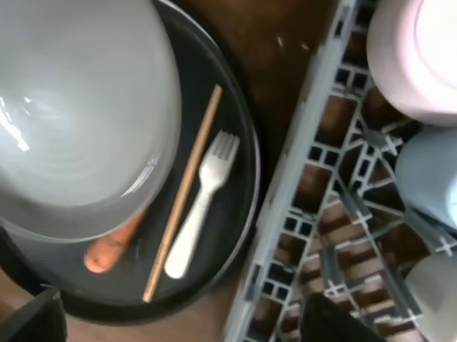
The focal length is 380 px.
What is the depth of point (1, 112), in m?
0.247
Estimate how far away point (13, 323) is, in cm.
7.3
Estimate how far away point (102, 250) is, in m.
0.392
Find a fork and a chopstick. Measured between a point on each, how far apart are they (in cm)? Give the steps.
Fork: at (219, 159), depth ≈ 35.8 cm
Chopstick: at (193, 162), depth ≈ 37.1 cm
Gap across the image ≈ 2.4 cm
Depth gap = 37.1 - 35.8 = 1.3 cm
Straight-line distance = √(gap across the image² + depth gap²) = √(2.4² + 1.3²) = 2.7 cm
